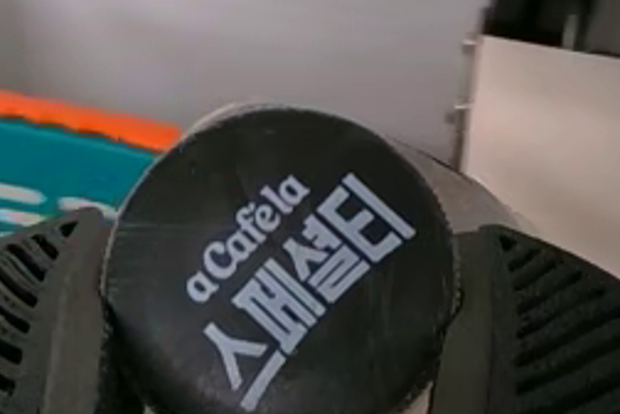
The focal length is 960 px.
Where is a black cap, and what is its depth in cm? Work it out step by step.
Pixel: (281, 277)
Edges: (116, 231), (443, 332)
Size in pixels = √((443 - 116)² + (332 - 231)²) = 342 px
Real size ≈ 3.8 cm
Distance from the camera = focal length × real size / size in pixels = 960 × 3.8 / 342 = 10.7 cm
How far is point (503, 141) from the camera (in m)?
0.458
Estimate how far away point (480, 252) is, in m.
0.116
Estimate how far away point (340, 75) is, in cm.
81.4
